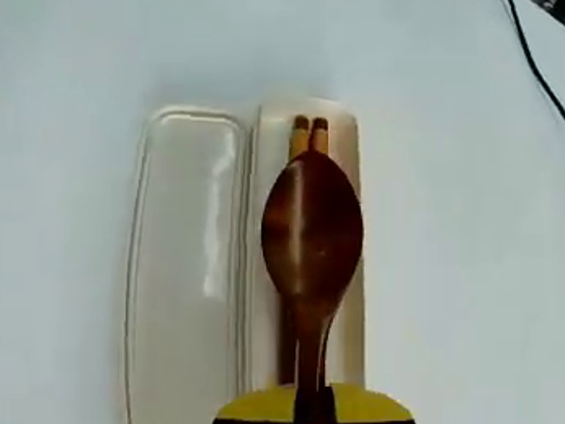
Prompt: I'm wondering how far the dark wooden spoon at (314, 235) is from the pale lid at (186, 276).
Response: 6.3 centimetres

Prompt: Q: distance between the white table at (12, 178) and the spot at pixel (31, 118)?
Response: 3.7 centimetres

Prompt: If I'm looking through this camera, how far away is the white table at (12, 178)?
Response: 14.2 centimetres

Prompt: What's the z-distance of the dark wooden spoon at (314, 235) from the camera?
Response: 12.9 centimetres

